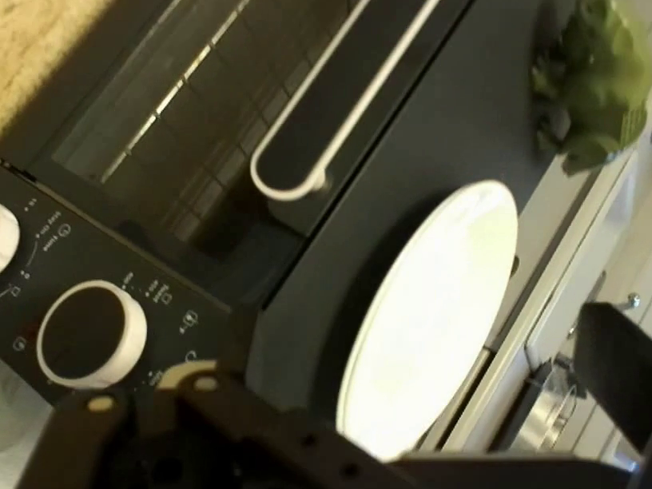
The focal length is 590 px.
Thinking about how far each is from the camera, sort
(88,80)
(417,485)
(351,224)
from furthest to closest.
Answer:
(88,80) > (351,224) > (417,485)

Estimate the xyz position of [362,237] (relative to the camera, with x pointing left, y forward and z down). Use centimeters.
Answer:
(-1.6, 26.3, -0.3)

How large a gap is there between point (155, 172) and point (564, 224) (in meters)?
1.422

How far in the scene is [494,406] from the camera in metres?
1.499

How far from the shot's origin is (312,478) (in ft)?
0.270

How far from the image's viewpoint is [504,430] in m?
1.643

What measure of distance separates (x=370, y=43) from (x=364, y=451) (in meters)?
0.169

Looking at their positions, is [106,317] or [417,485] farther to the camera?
[106,317]

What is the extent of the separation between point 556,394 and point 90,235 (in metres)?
1.683

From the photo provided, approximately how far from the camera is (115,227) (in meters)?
0.266

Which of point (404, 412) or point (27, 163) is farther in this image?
point (404, 412)

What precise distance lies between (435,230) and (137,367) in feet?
0.469

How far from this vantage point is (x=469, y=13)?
0.264 metres

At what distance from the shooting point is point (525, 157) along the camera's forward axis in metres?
0.389

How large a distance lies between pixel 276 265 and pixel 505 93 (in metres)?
0.174

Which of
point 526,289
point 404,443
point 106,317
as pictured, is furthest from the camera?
point 526,289

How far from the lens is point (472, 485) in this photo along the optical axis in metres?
0.090

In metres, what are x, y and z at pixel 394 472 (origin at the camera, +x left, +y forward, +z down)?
(-0.010, 0.082, 0.032)

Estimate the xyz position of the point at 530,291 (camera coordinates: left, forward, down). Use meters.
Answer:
(-0.515, 1.496, 0.119)

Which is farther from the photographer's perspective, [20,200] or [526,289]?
[526,289]

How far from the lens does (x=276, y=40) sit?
0.339 meters

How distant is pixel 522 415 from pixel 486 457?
1678 millimetres

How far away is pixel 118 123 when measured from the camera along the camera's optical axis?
0.295 metres
